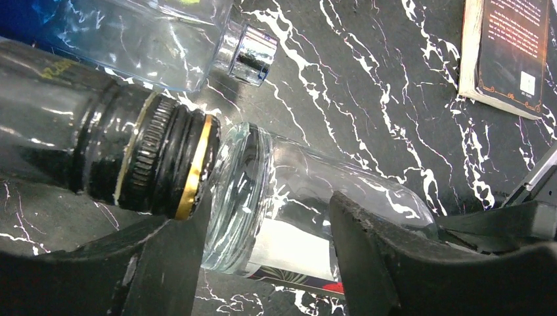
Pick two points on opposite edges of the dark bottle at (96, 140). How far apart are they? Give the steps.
True size ≈ 2.5 cm
Endpoints: (83, 191), (113, 78)
Size in pixels = √((113 − 83)² + (191 − 78)²) = 117 px
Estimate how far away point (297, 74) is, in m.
0.25
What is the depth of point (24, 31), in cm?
18.1
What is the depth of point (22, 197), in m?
0.18
